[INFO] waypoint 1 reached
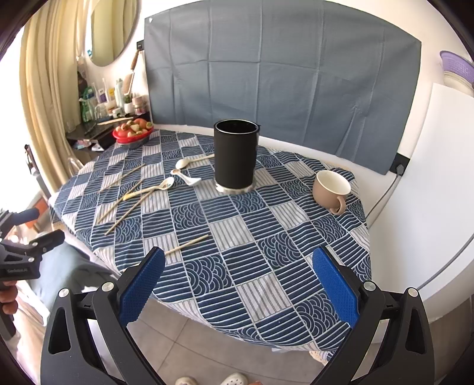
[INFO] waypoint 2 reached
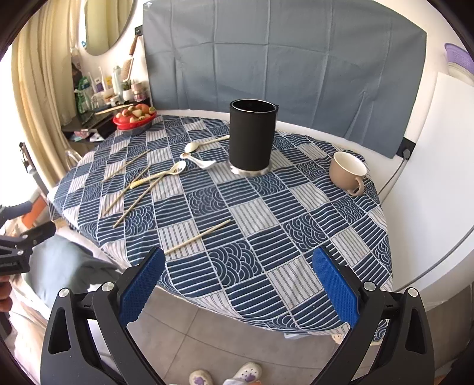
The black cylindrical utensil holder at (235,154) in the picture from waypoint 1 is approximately 10.0 cm in width.
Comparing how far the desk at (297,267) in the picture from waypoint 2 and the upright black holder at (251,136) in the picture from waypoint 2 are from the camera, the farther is the upright black holder.
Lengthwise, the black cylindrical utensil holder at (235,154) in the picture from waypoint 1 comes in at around 19.1 cm.
